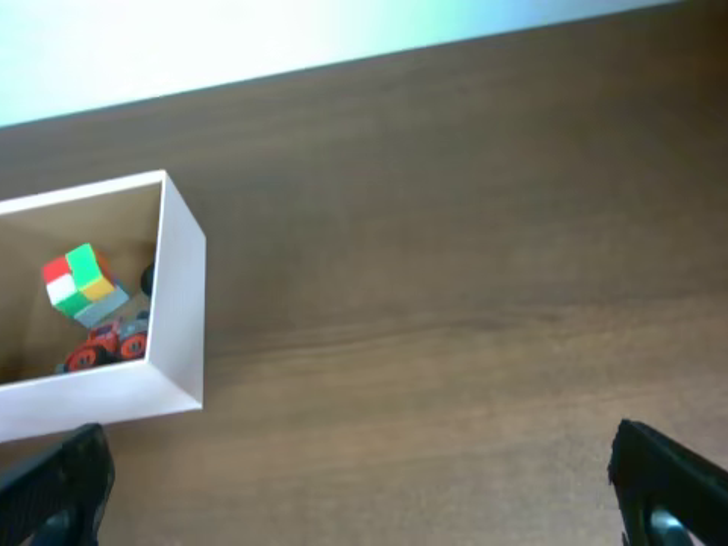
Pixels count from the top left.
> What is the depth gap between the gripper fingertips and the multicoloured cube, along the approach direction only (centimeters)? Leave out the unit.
32.8
